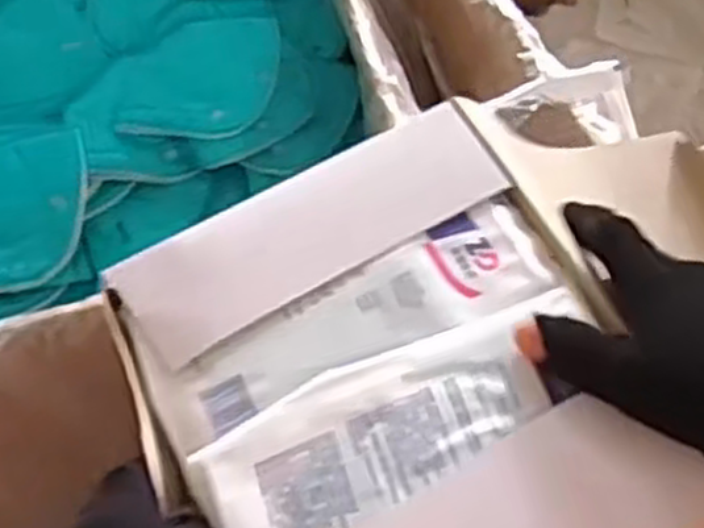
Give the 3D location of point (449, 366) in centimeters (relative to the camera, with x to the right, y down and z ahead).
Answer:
(4.5, 4.5, 44.8)

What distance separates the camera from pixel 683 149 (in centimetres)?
59.0

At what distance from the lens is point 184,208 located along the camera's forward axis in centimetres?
79.5

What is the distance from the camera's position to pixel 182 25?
0.836 metres

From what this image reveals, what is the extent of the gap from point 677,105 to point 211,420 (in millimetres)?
630

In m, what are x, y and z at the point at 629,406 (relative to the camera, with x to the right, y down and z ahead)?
(0.115, 0.060, 0.407)

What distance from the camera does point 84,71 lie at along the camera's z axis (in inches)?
32.70

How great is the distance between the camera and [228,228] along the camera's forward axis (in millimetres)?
524

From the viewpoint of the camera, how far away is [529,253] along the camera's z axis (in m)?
0.477

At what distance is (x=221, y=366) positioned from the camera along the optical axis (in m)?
0.487

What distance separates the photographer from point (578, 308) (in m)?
0.451

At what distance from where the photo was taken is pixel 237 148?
2.604ft

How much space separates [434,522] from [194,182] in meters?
0.447

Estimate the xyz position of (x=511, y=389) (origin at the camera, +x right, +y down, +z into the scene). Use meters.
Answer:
(0.070, 0.054, 0.438)

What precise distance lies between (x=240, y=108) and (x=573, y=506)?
0.480 m

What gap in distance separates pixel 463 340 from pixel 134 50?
1.589 ft
